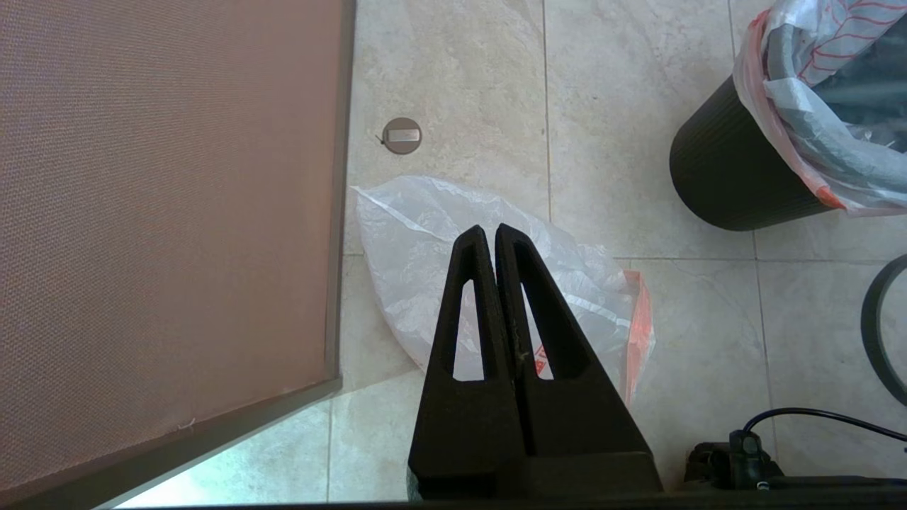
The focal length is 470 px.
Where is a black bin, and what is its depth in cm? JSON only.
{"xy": [738, 186], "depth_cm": 58.2}
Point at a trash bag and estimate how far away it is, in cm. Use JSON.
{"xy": [417, 211], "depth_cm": 53.3}
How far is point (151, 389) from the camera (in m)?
0.274
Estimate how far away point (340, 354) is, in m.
0.624
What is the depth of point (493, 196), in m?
0.558
